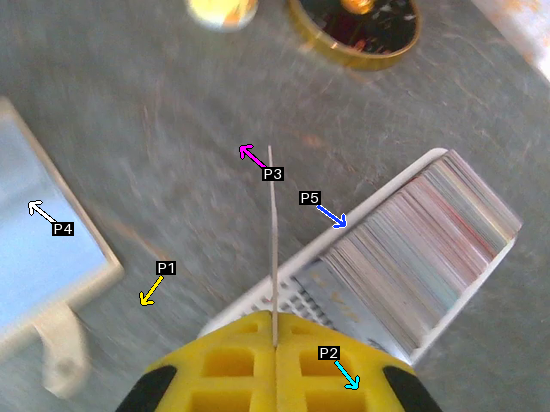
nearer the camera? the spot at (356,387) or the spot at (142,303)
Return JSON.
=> {"result": "spot at (356,387)"}
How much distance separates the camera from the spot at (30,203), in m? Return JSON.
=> {"result_m": 0.235}
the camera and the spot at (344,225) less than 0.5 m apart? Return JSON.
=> {"result": true}
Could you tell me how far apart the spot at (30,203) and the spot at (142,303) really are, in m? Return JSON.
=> {"result_m": 0.106}
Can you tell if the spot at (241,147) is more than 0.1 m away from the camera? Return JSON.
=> {"result": true}
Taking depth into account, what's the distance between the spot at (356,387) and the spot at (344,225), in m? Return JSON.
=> {"result_m": 0.194}
